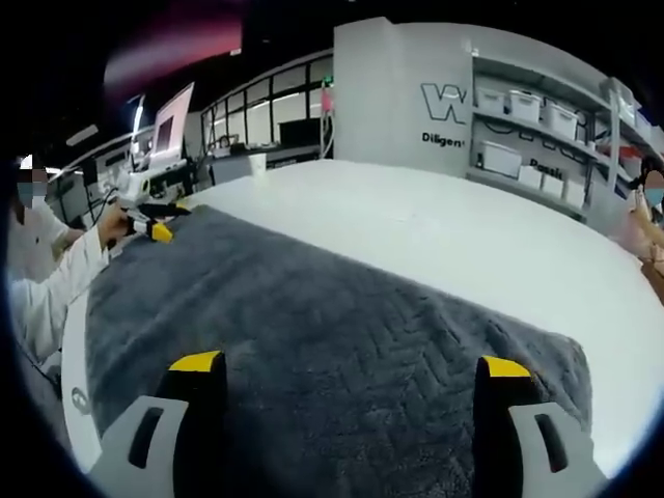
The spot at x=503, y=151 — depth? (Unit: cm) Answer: 144.3 centimeters
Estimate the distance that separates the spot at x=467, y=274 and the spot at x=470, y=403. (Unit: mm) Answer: 159 millimeters
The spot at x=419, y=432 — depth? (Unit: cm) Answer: 9.3 centimeters
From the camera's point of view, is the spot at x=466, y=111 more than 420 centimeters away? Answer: No
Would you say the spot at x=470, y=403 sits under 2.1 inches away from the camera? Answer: No
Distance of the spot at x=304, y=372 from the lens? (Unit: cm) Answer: 13.3 centimeters
